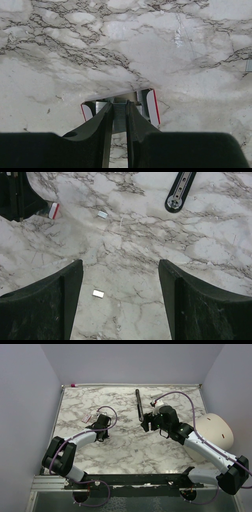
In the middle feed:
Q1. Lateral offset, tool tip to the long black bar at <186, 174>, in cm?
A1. 12.5 right

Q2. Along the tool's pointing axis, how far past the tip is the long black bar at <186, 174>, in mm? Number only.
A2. 227

